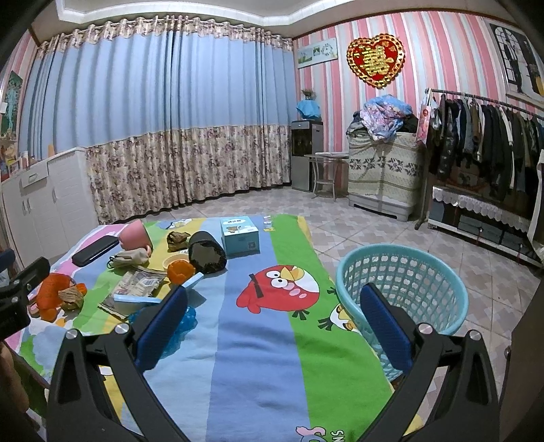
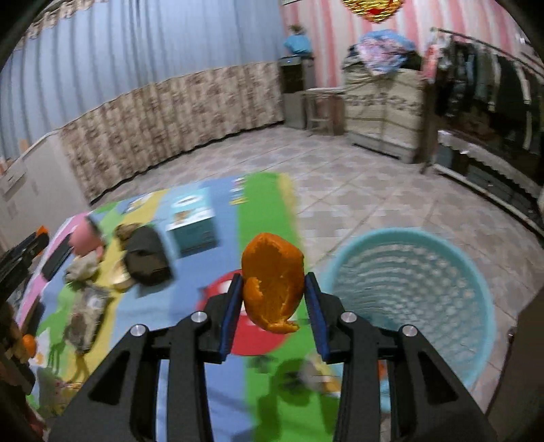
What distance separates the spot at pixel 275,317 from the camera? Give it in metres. 0.10 meters
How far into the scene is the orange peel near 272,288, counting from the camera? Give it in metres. 0.11 meters
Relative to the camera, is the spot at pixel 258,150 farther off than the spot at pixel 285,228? yes
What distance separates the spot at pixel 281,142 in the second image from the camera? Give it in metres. 2.16 meters
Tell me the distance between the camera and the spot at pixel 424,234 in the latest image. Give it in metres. 0.25 meters
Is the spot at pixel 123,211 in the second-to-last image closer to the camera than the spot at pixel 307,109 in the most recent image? yes
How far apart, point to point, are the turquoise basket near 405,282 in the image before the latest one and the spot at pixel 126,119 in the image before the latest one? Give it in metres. 2.64 meters
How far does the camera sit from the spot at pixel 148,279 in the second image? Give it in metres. 0.25 meters
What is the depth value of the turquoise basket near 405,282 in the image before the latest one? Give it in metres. 0.39 meters
